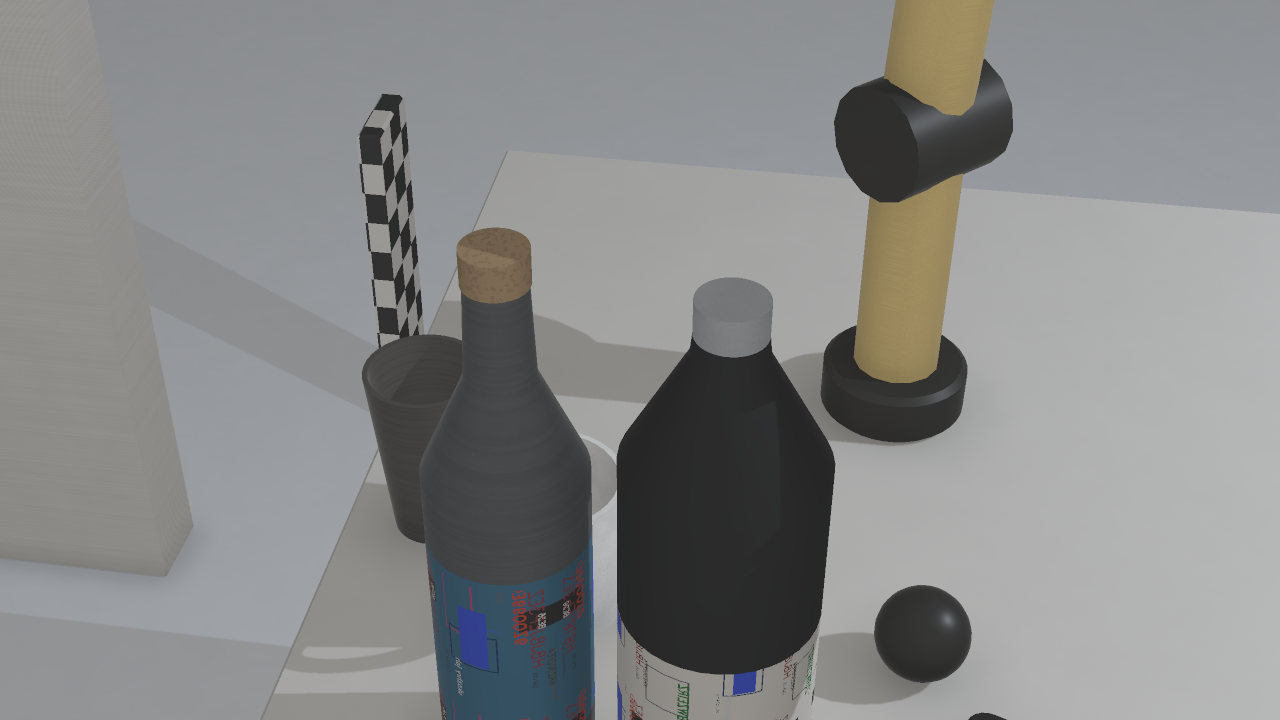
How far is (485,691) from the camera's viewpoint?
0.793 meters

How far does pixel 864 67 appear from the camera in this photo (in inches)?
131.42

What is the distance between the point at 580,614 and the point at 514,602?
0.042m

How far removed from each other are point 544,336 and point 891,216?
10.77 inches

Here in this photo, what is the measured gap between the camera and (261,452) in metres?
2.392

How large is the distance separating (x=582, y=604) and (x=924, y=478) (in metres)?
0.325

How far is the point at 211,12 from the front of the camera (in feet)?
11.543

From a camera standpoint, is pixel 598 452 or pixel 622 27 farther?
pixel 622 27

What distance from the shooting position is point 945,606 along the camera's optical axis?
884mm

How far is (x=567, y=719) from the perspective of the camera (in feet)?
2.679

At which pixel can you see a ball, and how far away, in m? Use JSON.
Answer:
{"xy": [922, 633], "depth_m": 0.876}

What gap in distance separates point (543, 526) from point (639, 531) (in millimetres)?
71

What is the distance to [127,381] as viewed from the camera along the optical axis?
6.598 feet

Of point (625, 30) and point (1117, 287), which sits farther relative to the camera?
point (625, 30)

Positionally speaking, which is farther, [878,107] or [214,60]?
[214,60]

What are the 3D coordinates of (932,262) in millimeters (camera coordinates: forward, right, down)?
(1008, 172, -57)

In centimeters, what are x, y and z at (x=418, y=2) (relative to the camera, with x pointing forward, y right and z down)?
(356.2, -46.0, -74.2)

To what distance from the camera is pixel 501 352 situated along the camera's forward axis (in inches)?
27.68
